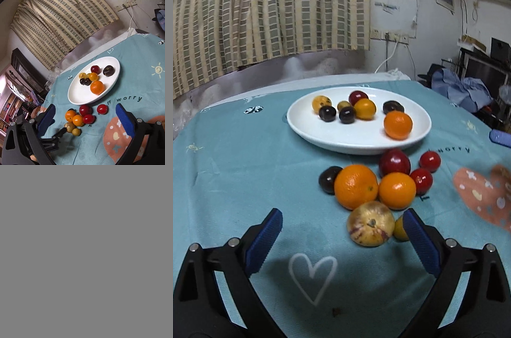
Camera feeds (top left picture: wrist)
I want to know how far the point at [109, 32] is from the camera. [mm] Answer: It's about 839 millimetres away.
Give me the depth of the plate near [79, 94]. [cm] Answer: 34.1 centimetres or so.
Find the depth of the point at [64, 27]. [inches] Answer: About 31.4 inches.
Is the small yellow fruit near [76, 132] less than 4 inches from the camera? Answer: No.
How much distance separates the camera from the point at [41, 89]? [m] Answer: I'd estimate 1.743 metres.
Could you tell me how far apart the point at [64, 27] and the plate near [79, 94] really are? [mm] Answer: The distance is about 903 millimetres.
